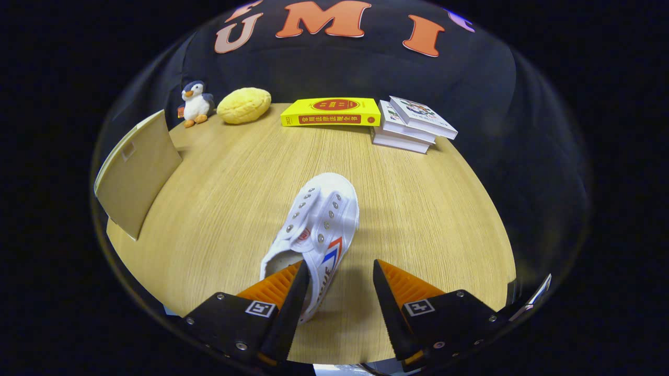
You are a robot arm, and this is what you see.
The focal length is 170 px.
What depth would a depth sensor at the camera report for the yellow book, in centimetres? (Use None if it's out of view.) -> 36.7 centimeters.
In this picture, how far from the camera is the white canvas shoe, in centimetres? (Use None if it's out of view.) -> 15.9 centimeters.
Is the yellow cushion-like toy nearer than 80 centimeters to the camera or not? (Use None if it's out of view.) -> Yes.
